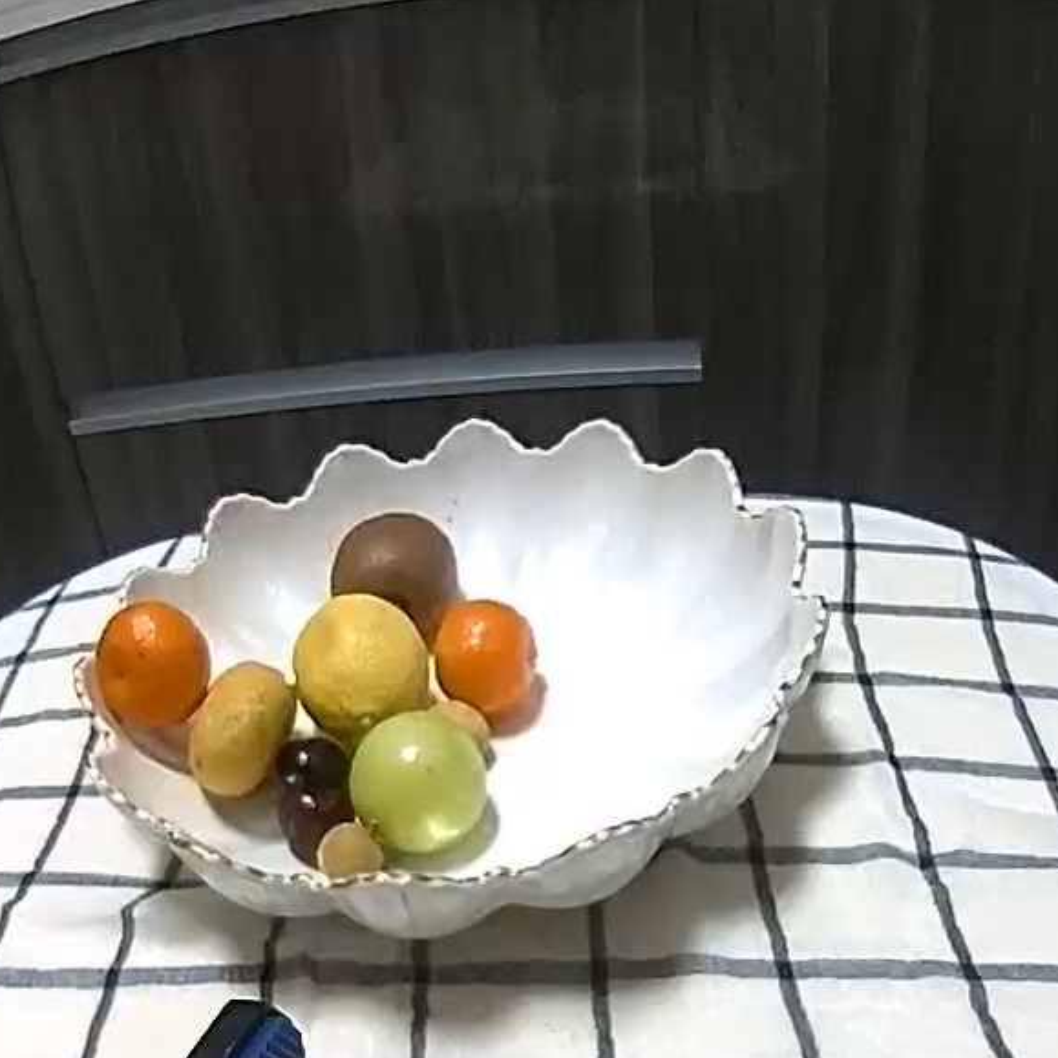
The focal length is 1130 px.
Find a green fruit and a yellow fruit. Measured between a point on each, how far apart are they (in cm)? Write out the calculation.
Green fruit: pixel (417, 772), depth ~ 37.2 cm
Yellow fruit: pixel (234, 739), depth ~ 36.9 cm
Gap across the image ~ 6.7 cm
Depth gap = 37.2 - 36.9 = 0.3 cm
Distance = sqrt(gap across the image**2 + depth gap**2) = sqrt(6.7**2 + 0.3**2) = 6.7 cm
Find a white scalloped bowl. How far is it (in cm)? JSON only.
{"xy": [671, 607], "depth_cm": 48.4}
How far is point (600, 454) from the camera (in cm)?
51.0
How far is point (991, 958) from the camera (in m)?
0.359
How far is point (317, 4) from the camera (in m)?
0.713
